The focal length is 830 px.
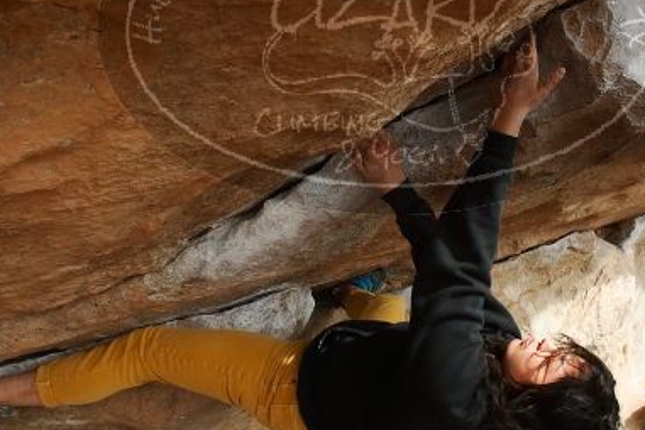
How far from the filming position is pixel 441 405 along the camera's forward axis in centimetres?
178

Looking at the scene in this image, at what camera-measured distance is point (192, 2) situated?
4.19ft

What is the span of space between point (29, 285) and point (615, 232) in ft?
8.37

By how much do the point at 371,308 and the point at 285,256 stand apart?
20.1 inches

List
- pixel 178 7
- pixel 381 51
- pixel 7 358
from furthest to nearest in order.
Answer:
pixel 7 358 > pixel 381 51 > pixel 178 7

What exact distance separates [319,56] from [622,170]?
5.03 ft

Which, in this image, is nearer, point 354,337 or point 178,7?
point 178,7

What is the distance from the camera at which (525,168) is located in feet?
7.41

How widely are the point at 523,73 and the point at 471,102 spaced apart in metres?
0.17

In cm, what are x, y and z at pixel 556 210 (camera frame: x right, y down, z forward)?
(80, -1, 278)

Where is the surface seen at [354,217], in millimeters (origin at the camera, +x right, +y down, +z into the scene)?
(89, 7, 2229)

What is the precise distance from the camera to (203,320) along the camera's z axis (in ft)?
8.28

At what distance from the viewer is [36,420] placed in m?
2.48

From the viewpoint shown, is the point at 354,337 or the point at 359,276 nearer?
the point at 354,337

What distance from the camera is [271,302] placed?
102 inches

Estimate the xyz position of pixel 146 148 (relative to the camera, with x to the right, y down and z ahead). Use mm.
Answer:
(-326, -125, 1596)

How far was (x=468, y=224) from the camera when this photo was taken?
1.88 meters

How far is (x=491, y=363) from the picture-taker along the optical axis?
1.94 meters

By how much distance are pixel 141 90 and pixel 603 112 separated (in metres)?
1.10

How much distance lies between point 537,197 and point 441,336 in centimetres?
92

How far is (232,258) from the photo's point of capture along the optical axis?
2.19 metres

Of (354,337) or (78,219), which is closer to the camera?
(78,219)

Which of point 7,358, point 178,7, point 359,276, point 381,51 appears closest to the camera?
point 178,7
